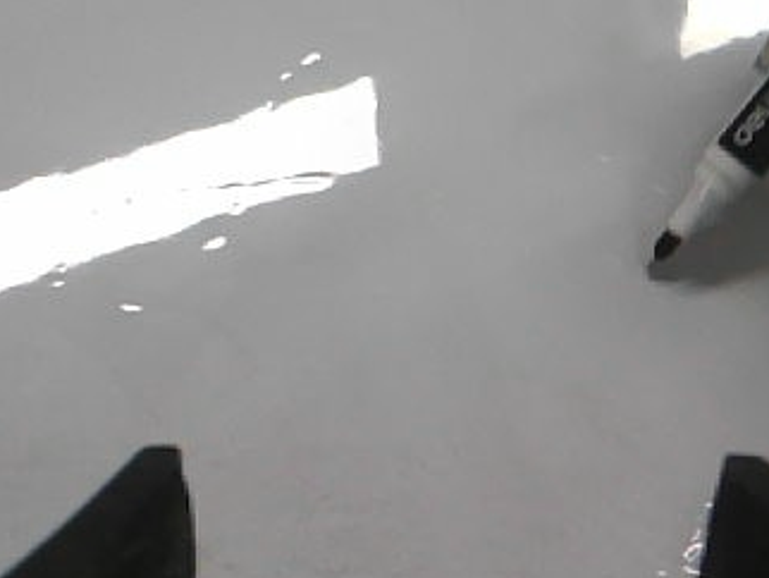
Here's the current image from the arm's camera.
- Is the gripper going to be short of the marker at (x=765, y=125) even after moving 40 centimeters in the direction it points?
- No
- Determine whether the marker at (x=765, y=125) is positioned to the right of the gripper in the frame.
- Yes
